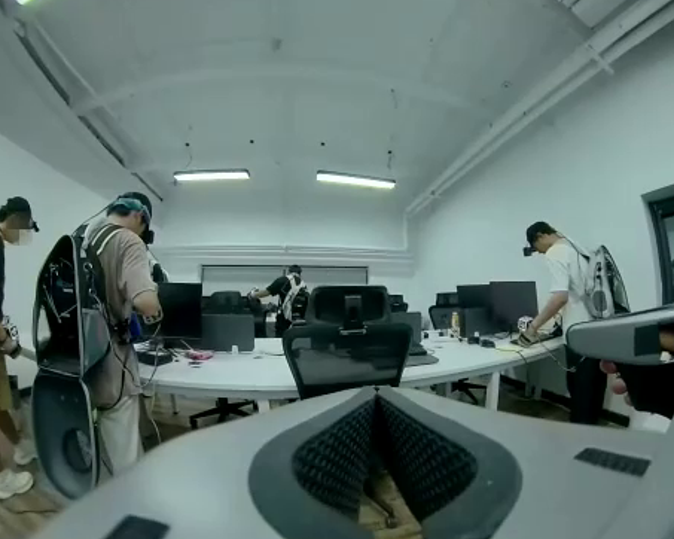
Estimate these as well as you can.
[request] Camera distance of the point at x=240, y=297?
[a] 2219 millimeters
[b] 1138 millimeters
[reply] a
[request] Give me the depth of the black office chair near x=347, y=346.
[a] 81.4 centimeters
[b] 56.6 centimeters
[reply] a
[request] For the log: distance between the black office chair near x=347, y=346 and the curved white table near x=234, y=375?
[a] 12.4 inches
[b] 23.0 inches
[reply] b
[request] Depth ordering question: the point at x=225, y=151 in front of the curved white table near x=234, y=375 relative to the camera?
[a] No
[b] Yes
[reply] a
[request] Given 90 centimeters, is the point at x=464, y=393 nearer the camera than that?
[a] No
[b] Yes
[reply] a
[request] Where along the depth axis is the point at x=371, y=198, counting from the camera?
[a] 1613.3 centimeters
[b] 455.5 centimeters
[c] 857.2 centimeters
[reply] b
